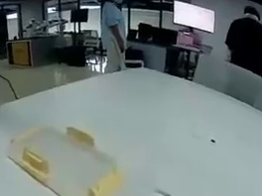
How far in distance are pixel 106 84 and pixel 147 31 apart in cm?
430.1

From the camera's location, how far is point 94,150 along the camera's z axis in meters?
0.332

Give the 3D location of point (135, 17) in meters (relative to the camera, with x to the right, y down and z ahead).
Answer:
(0.267, -2.235, 5.491)

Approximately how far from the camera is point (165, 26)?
5.286 metres

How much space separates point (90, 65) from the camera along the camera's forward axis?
487.6 centimetres

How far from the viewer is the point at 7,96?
269.3cm

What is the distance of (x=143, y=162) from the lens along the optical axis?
1.107 ft

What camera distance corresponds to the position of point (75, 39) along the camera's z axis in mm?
5149

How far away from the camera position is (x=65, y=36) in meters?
5.060

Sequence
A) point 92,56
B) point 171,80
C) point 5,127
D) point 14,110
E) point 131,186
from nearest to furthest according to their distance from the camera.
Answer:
point 131,186 → point 5,127 → point 14,110 → point 171,80 → point 92,56

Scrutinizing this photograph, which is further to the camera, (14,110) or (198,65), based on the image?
(198,65)

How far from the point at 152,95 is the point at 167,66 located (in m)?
3.803

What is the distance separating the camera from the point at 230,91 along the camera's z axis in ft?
3.261

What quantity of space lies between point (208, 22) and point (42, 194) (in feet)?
10.222

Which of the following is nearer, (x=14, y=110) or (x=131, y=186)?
(x=131, y=186)

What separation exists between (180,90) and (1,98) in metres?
2.685

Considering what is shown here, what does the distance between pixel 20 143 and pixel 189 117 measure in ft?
1.451

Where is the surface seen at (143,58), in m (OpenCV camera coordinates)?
(0.300, -0.869, 4.471)

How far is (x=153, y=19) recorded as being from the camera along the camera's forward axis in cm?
537.4

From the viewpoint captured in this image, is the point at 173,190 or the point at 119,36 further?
the point at 119,36

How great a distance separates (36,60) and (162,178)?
4.854m

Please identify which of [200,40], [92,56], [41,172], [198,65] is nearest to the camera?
[41,172]

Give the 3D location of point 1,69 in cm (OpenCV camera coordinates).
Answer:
(-300.9, -88.0, 439.2)
